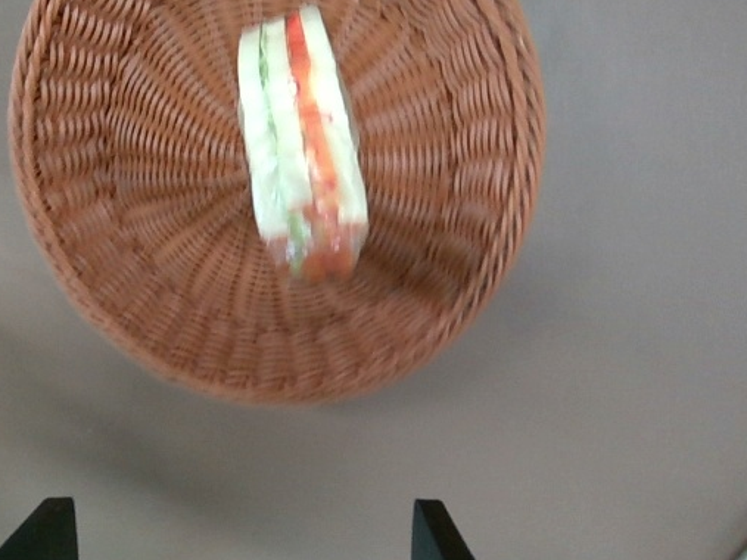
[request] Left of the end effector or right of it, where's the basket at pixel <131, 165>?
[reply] Left!
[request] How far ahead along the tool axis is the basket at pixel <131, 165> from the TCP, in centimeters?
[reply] 22.5 cm along the approach axis.
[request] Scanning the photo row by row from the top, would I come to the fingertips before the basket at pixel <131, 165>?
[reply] No.
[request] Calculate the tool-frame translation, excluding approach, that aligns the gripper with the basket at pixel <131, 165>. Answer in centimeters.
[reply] Move 8.9 cm to the left and 11.9 cm up.
